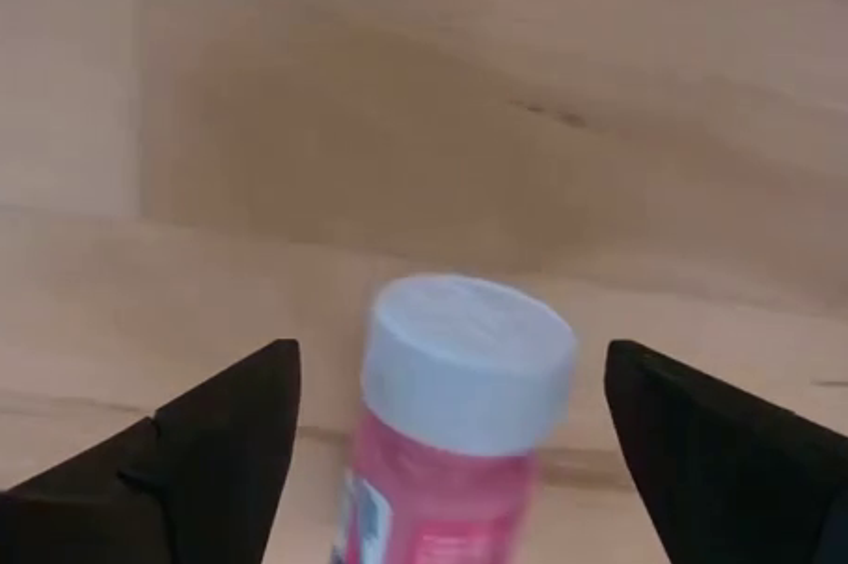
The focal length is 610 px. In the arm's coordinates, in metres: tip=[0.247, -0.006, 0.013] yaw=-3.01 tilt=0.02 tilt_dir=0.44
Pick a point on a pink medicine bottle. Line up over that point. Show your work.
Pink medicine bottle: pixel (455, 462)
Spot straight below the gripper: (461, 360)
Error right in the image ≈ -0.003 m
Error up in the image ≈ -0.004 m
Image right, in the arm's axes = (cos(yaw), sin(yaw)) = (cos(-3.01), sin(-3.01)) = (-0.991, -0.131)
Image up, in the arm's axes = (-sin(yaw), cos(yaw)) = (0.131, -0.991)
Move = error right * image right + error up * image up = -0.003 * (-0.991, -0.131) + (-0.004) * (0.131, -0.991) = (0.002, 0.004) m
Target = tip + move = (0.247, -0.006) + (0.002, 0.004) = (0.249, -0.002) m
Distance to move = sqrt(0.002^2 + 0.004^2) = 0.004 m
Lined up already (within 0.02 m)? 0.004 < 0.02, so yes
